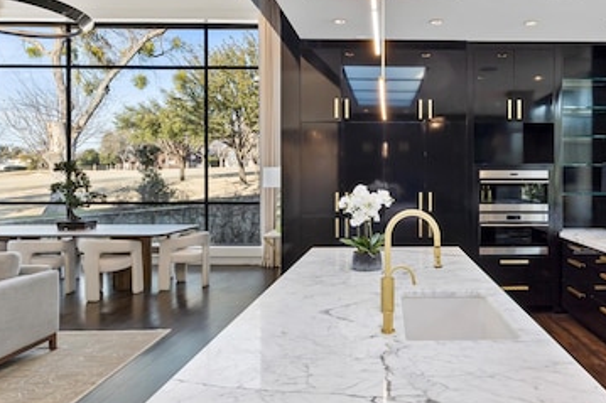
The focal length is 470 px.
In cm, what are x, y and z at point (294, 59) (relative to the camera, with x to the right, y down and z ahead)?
(-4, -142, 478)

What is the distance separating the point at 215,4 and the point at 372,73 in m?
3.03

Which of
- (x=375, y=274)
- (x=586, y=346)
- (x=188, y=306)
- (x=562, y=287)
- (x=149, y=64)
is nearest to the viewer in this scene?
(x=375, y=274)

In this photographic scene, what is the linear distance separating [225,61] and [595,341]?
620 centimetres

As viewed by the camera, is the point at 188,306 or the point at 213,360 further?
the point at 188,306

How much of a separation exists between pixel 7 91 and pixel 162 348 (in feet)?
19.1

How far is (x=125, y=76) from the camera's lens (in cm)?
766

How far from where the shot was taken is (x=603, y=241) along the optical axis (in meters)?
3.39

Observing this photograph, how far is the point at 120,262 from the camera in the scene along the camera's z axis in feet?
18.8

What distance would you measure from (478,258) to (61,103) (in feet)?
21.5

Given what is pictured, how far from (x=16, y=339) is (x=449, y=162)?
3691 mm

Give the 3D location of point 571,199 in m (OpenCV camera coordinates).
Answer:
(2.74, -0.02, 4.32)

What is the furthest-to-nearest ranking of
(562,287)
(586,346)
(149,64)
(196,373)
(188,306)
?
(149,64) → (188,306) → (562,287) → (586,346) → (196,373)

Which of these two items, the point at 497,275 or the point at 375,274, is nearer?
the point at 375,274

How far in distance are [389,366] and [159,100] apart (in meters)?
7.10

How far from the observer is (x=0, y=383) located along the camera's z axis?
3362 mm

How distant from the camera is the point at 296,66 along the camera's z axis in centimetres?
478

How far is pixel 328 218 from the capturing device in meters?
4.76

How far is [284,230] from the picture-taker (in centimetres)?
489

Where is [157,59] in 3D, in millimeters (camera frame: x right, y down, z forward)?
(-2067, -2121, 7566)

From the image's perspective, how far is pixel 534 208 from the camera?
423cm

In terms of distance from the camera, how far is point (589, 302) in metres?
3.53

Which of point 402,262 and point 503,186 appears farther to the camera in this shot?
point 503,186
